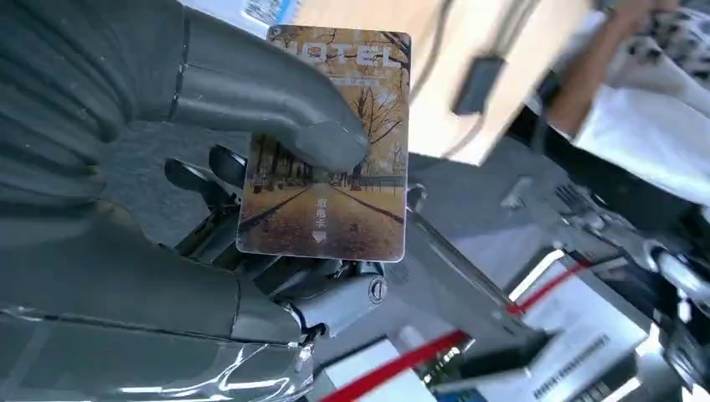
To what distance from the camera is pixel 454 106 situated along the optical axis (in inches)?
17.71

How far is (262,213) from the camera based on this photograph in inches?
4.87
